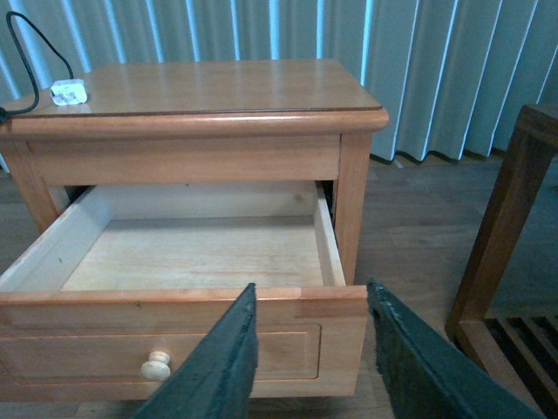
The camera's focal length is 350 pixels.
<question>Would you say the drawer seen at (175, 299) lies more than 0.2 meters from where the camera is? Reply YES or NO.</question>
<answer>YES</answer>
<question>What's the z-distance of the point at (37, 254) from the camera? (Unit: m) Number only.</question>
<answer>0.390</answer>
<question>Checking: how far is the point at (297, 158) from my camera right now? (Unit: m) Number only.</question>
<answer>0.426</answer>
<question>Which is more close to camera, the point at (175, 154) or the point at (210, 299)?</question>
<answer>point at (210, 299)</answer>
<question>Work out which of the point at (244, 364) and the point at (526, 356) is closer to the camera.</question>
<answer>point at (244, 364)</answer>
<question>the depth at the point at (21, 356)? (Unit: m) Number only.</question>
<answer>0.315</answer>
